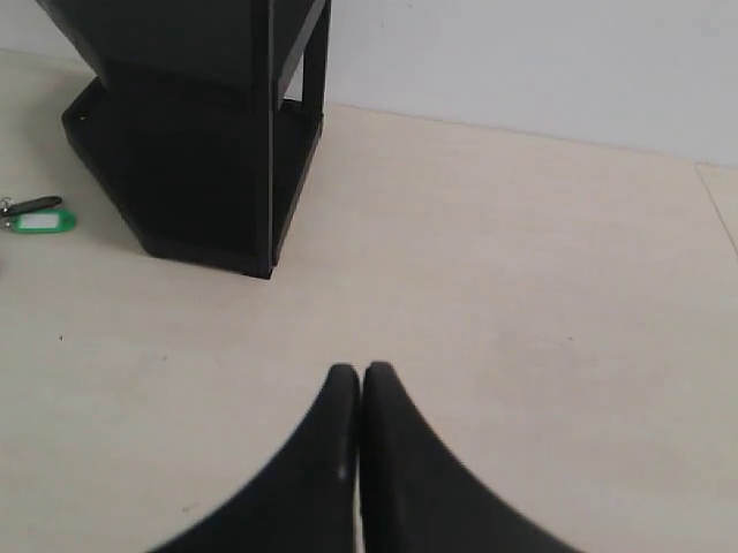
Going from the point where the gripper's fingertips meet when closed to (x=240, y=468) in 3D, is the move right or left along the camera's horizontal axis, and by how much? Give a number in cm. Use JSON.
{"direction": "left", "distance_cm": 8.1}

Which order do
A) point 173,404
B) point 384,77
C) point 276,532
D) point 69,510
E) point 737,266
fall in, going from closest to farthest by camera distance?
point 276,532, point 69,510, point 173,404, point 737,266, point 384,77

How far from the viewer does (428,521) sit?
0.07m

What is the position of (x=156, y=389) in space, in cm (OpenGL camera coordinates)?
(-14.6, -9.5, -39.5)

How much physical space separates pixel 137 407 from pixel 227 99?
213mm

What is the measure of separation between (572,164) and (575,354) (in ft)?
0.85

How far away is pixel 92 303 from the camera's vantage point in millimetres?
436

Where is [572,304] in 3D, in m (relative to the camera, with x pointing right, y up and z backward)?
(0.178, -0.045, -0.496)

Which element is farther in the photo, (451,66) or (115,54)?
(451,66)

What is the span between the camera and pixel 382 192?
22.32 inches

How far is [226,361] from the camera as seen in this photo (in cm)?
41.7

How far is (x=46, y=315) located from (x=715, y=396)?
51.4 centimetres

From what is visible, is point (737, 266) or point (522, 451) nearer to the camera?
point (522, 451)

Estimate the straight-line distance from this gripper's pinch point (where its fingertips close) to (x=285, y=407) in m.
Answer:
0.29

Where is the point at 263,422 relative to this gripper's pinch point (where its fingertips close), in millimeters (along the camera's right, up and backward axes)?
(-71, -84, -269)

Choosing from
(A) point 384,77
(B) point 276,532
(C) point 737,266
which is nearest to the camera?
(B) point 276,532

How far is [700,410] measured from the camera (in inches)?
17.21

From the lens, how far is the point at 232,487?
1.174 feet

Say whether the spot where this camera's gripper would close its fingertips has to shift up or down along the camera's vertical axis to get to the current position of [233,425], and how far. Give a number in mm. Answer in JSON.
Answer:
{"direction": "down", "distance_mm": 85}

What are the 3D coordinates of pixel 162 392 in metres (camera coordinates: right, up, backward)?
(-0.142, -0.096, -0.395)

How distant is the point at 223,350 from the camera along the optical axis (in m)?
0.42

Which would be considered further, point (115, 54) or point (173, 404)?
point (173, 404)

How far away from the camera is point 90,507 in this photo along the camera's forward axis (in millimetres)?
341

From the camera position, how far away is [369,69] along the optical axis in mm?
631

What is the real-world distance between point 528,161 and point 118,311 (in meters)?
0.44

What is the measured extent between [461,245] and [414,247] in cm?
4.6

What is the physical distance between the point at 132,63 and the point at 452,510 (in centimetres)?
34.5
